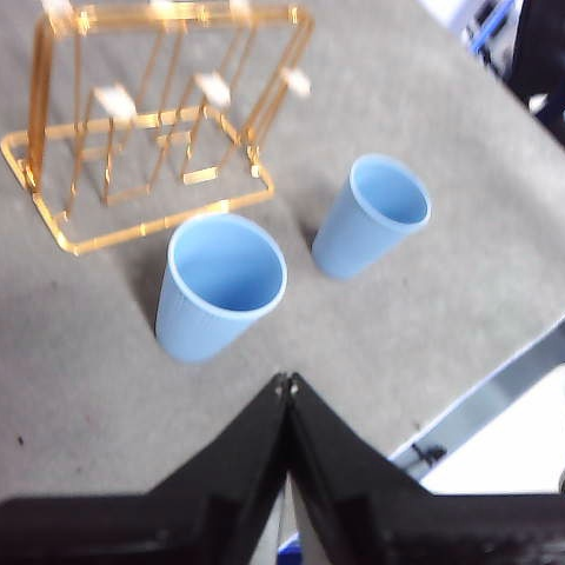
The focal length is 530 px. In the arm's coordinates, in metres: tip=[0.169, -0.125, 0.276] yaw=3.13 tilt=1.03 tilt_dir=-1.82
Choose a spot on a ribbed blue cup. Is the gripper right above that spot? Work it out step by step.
Ribbed blue cup: pixel (224, 281)
Going straight down, the gripper lands at: (124, 563)
Gap right in the picture ≈ 0.036 m
Gap up in the picture ≈ 0.196 m
Picture right, in the arm's axes = (cos(yaw), sin(yaw)) = (cos(3.13), sin(3.13)) = (-1.000, 0.012)
Picture up, in the arm's axes = (-sin(yaw), cos(yaw)) = (-0.012, -1.000)
Move = gap right · picture right + gap up · picture up = 0.036 · (-1.000, 0.012) + 0.196 · (-0.012, -1.000) = (-0.038, -0.196) m
Goal = tip + move = (0.169, -0.125) + (-0.038, -0.196) = (0.131, -0.321) m
Length of the move = √((-0.038)² + (-0.196)²) = 0.200 m
Lined up (within 0.02 m)? 0.200 ≥ 0.02, so no
